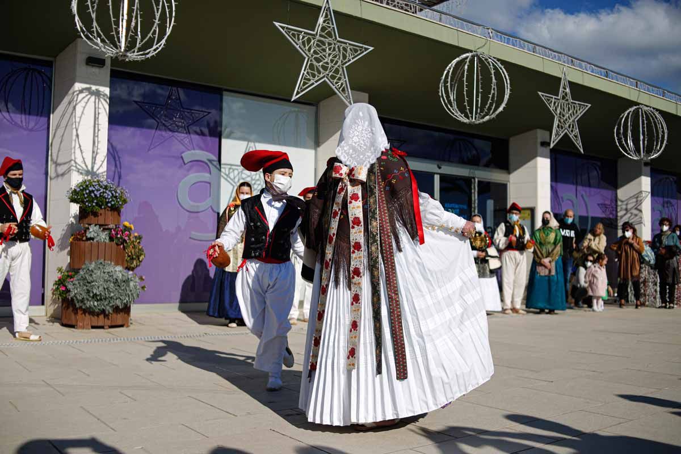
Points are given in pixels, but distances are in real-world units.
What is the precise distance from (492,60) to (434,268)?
22.0 feet

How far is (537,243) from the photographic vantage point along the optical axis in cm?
1205

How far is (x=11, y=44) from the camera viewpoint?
937 centimetres

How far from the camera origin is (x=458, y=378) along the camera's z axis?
376cm

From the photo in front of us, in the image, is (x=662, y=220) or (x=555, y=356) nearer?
(x=555, y=356)

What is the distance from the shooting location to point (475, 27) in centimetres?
1109

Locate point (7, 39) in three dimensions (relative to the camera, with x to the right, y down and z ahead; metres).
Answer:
(-5.00, -2.82, 9.17)

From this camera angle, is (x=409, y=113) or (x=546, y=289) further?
(x=409, y=113)

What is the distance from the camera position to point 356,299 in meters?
3.80

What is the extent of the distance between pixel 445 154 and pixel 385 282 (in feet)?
40.0

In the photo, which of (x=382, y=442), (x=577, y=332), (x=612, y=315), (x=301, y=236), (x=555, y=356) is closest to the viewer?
(x=382, y=442)

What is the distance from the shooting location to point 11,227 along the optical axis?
21.9 ft

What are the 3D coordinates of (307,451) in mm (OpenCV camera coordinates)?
(-177, 1217, 3309)

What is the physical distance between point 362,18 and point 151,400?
6.73 metres

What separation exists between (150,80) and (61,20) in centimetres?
239

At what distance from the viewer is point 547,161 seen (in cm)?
1623

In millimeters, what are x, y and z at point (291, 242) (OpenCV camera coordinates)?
(-407, 125, 5066)

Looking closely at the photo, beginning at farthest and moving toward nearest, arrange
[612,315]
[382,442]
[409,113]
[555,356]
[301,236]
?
[409,113]
[612,315]
[555,356]
[301,236]
[382,442]

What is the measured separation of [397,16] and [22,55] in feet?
19.7

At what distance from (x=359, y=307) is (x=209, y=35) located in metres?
6.99

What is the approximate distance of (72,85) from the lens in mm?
9234

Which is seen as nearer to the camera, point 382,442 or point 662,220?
point 382,442

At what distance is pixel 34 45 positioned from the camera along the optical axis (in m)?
9.36
